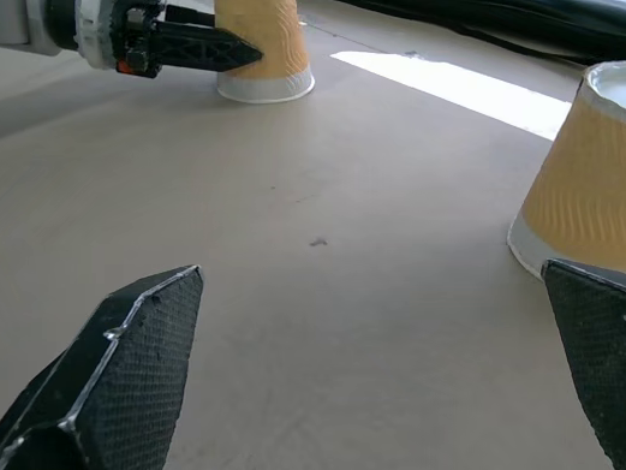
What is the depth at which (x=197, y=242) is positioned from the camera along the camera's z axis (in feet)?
0.809

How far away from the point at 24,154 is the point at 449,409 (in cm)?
30.2

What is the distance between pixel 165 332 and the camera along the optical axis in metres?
0.082

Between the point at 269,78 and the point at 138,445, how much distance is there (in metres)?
0.307

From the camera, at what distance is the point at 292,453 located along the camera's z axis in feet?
0.544

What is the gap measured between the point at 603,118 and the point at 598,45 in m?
0.265

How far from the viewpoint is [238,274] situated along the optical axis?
0.229 m

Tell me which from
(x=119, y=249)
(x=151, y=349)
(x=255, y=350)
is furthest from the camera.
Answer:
(x=119, y=249)

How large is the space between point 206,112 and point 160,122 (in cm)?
3.3

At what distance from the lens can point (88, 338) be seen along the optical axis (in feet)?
0.219

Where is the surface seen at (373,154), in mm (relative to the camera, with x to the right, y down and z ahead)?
(38, -51, 297)

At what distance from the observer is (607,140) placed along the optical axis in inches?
6.93

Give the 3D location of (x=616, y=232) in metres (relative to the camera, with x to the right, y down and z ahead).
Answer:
(0.126, -0.001, 0.190)

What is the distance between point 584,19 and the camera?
1.245 ft

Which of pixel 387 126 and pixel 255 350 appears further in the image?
pixel 387 126

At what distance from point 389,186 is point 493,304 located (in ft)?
0.310

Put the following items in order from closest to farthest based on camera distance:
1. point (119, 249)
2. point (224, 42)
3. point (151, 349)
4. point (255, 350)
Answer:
point (151, 349)
point (255, 350)
point (119, 249)
point (224, 42)

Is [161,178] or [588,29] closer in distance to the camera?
[161,178]

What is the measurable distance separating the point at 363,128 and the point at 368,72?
8.6 cm

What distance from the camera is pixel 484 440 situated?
0.536 ft

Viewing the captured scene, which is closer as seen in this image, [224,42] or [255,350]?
[255,350]

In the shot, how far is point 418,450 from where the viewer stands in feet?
0.536

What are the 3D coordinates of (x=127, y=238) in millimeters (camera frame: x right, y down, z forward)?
(-97, 2, 252)
